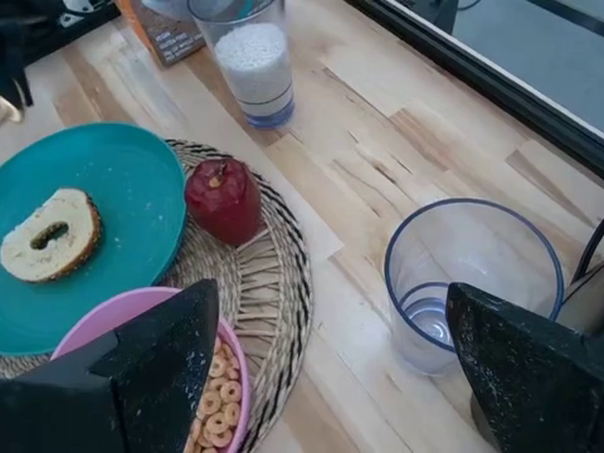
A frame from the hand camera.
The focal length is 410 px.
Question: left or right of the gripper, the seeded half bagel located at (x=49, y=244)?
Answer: Left

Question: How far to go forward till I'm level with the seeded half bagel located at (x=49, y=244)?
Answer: 267 millimeters

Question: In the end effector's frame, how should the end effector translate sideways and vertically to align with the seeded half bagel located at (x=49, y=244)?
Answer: 254 millimeters to the left, then 96 millimeters down

